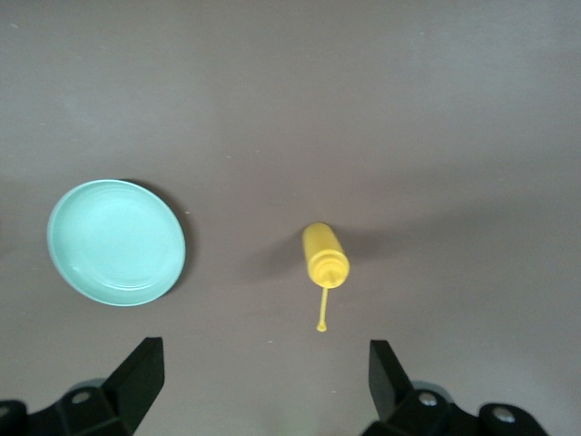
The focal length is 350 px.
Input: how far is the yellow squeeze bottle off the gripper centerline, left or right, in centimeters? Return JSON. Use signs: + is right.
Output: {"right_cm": 5}
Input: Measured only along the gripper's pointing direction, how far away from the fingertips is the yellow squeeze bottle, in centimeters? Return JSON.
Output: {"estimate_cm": 24}
